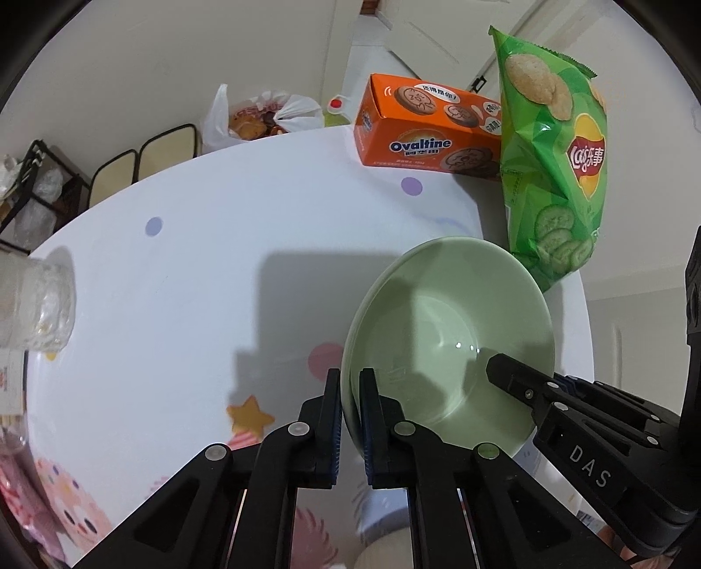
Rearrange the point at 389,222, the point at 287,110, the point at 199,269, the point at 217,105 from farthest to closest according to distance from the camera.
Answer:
the point at 287,110 → the point at 217,105 → the point at 389,222 → the point at 199,269

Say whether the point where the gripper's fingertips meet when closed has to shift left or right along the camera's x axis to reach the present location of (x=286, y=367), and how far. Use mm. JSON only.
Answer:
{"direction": "left", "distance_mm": 40}

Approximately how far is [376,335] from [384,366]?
0.064ft

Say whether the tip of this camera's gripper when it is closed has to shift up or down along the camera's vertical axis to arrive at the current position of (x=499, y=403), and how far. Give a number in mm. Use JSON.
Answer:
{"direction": "down", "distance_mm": 22}

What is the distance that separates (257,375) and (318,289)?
6.6 cm

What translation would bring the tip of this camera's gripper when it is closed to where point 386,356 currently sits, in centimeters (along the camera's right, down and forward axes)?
(2.0, -0.6, 2.6)

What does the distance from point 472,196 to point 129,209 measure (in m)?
0.276

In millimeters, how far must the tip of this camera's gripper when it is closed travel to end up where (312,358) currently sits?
39

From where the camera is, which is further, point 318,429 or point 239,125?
point 239,125

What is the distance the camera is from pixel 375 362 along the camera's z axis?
155 mm

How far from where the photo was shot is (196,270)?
0.153 meters

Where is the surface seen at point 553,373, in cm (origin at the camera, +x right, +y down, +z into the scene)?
(10.9, 3.5, 11.4)

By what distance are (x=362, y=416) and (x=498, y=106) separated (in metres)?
0.230

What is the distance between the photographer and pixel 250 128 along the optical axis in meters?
0.670

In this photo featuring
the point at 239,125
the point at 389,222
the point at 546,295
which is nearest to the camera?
the point at 389,222

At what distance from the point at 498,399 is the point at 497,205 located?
0.521 feet

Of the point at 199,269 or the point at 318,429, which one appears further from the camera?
the point at 199,269

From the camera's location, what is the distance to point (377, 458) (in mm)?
69

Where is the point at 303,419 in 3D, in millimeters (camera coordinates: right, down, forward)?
(-17, 39, 87)

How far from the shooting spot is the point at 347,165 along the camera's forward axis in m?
0.176

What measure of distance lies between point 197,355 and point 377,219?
148 mm

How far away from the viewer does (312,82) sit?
60.8 centimetres

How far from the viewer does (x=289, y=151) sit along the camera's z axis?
0.558 ft

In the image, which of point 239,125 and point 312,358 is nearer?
point 312,358

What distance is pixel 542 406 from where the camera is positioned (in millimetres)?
90

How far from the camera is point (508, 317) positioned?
14.0 cm

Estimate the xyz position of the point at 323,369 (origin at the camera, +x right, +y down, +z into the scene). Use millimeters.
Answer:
(-18, 37, 162)
